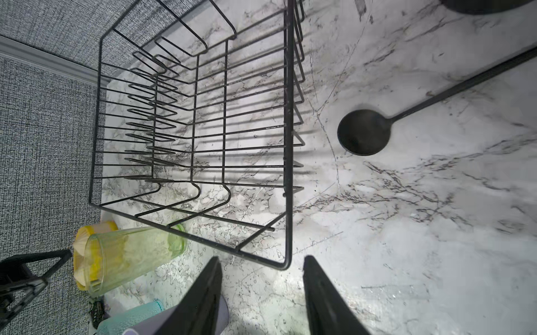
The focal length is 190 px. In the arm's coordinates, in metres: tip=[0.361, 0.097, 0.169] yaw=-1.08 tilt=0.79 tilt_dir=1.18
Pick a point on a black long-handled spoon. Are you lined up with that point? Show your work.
Black long-handled spoon: pixel (363, 132)
Spot straight below the gripper: (295, 247)
Error right in the picture ≈ 0.038 m
Error up in the picture ≈ 0.095 m
Picture right, in the arm's axes = (cos(yaw), sin(yaw)) = (cos(-1.08), sin(-1.08)) = (0.471, -0.882)
Picture up, in the arm's axes = (-sin(yaw), cos(yaw)) = (0.882, 0.471)
Move = error right * picture right + error up * picture up = 0.038 * (0.471, -0.882) + 0.095 * (0.882, 0.471) = (0.102, 0.011) m
New position = tip + move = (0.361, 0.097) + (0.102, 0.011) = (0.463, 0.108) m
Length of the move = sqrt(0.102^2 + 0.011^2) = 0.103 m
Lined up (within 0.02 m)? 0.103 >= 0.02, so no
